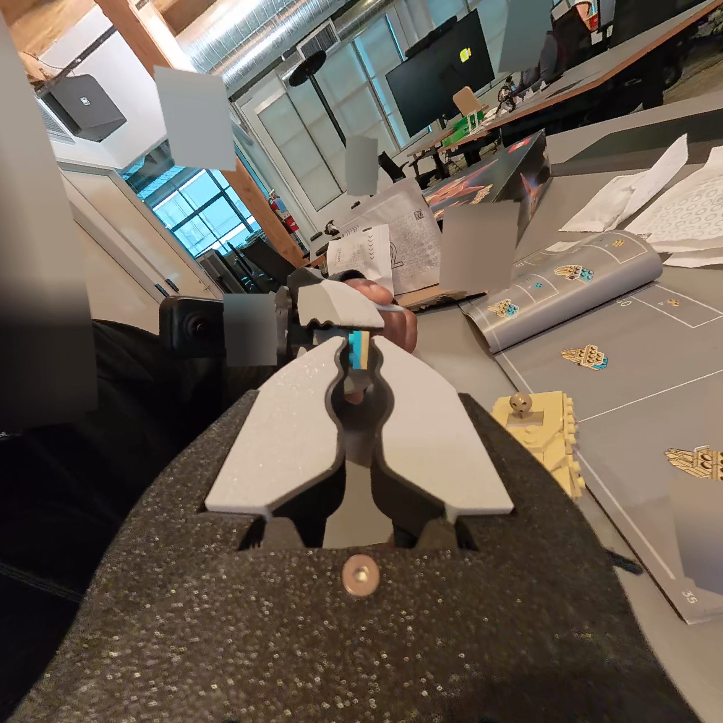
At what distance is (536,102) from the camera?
2229mm

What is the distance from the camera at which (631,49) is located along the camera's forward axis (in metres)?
1.857

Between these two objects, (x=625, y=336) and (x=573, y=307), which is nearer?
(x=625, y=336)

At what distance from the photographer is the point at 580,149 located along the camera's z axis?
560 mm

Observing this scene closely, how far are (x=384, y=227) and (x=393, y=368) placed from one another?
37.5 cm

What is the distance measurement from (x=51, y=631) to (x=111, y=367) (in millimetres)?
216

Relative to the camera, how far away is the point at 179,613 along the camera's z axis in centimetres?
4.5

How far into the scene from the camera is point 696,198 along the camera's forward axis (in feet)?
0.832

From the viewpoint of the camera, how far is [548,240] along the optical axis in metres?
0.377

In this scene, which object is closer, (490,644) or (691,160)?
(490,644)

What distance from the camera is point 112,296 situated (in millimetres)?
2529

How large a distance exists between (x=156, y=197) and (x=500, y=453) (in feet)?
20.134

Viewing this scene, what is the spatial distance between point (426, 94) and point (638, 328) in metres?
6.207

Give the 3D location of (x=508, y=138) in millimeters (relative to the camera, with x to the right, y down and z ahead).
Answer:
(1289, -1952, 2719)

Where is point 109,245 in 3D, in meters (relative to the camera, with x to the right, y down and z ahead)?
(-2.239, -1.024, 2.729)

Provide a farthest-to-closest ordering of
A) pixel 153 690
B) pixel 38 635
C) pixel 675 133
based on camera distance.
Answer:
pixel 675 133 > pixel 38 635 > pixel 153 690

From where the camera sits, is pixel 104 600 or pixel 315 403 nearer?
pixel 104 600

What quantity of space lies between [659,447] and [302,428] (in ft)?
0.602

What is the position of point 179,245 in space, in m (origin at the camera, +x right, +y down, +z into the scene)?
(-2.379, -1.505, 4.003)

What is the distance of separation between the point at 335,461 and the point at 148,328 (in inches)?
128.33

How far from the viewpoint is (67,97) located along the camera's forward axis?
3006 millimetres

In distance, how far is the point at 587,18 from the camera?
3.734m

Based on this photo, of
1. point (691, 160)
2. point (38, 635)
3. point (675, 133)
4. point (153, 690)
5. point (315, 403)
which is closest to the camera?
point (153, 690)
